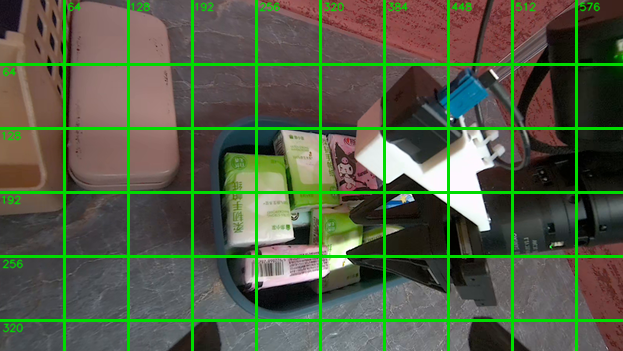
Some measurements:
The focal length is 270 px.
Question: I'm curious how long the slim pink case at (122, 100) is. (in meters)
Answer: 0.164 m

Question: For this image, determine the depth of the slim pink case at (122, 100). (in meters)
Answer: 0.221 m

